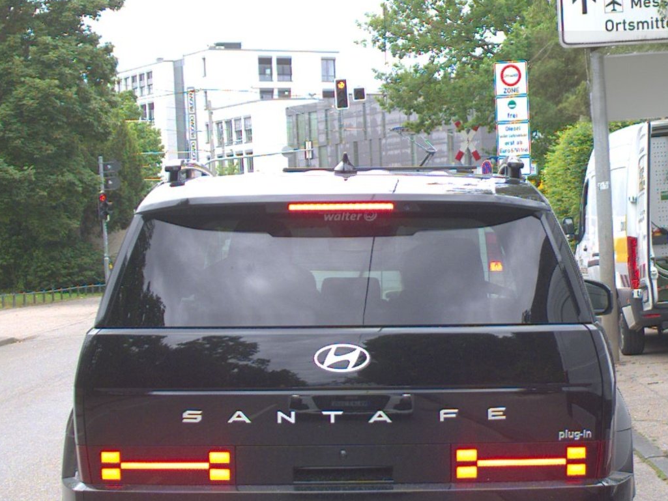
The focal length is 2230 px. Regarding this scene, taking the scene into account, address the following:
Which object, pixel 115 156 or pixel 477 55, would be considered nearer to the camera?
pixel 477 55

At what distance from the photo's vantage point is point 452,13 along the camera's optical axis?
6765 centimetres

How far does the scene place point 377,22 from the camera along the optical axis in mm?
63555

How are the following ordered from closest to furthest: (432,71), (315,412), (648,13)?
1. (315,412)
2. (648,13)
3. (432,71)

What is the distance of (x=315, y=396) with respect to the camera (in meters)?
6.46

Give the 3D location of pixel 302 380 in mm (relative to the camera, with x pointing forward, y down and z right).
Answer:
(6654, 386, -94)

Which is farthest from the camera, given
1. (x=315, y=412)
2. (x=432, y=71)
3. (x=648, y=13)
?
(x=432, y=71)

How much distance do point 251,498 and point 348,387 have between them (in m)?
0.45

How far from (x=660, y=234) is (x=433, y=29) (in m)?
39.9

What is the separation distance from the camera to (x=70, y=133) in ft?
203

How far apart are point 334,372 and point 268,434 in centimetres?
33

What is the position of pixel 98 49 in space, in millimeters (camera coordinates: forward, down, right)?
(60259, -5367, -6328)

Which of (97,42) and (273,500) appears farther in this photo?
(97,42)

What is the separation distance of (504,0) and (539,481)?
57.1 meters

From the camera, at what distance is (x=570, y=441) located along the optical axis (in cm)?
669

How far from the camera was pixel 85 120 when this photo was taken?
60.6 metres

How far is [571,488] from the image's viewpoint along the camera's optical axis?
663 centimetres

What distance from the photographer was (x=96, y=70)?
60.3 m

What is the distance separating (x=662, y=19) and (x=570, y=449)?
1766 centimetres

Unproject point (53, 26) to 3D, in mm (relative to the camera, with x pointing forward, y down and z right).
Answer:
(60328, -5976, -7518)

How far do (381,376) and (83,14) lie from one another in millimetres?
54685

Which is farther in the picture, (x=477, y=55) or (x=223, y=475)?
(x=477, y=55)

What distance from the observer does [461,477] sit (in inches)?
262
